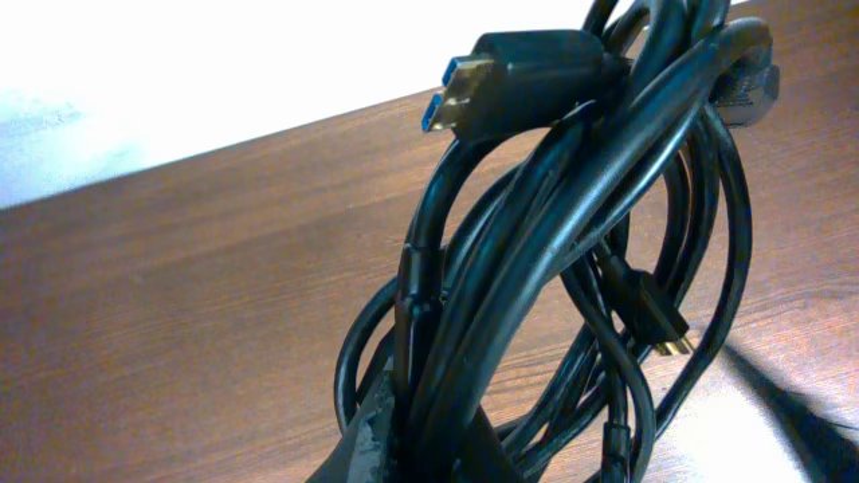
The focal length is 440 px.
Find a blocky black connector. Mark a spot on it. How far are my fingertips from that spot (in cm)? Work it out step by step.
Where the fingertips would meet: at (426, 396), depth ~ 9.5 cm
Blocky black connector: at (529, 73), depth ~ 7.0 cm
Forward = object depth - fingertip depth = 7.0 - 9.5 = -2.5 cm
Right of the fingertips ~ 1.7 cm
Down from the fingertips ~ -6.1 cm
Straight-line distance = sqrt(forward**2 + right**2 + down**2) = sqrt((-2.5)**2 + 1.7**2 + (-6.1)**2) = 6.8 cm
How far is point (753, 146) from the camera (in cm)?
55.6
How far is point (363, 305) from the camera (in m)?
0.529
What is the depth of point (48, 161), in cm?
55.8
